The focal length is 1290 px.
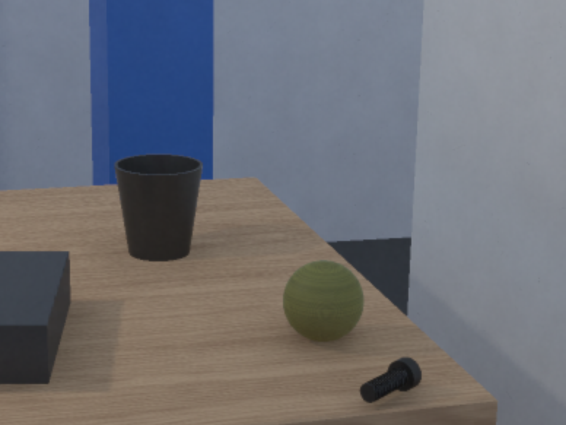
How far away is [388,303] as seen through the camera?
118.8cm

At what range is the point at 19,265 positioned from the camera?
1116 mm

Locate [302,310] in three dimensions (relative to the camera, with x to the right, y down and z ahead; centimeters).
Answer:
(1.6, 8.0, 106.0)

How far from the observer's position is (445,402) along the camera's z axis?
0.98m

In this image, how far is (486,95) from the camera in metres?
1.48

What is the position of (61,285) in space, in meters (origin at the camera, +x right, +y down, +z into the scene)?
(-0.187, 0.062, 1.092)

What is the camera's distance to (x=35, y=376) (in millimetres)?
992

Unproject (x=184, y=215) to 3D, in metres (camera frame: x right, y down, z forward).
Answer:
(-0.098, 0.003, 1.283)

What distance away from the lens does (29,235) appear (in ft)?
4.48

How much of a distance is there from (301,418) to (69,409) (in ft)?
0.56

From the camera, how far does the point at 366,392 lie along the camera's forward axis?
961 millimetres

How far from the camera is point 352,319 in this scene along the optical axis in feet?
3.50

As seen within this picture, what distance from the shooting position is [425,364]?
1049mm
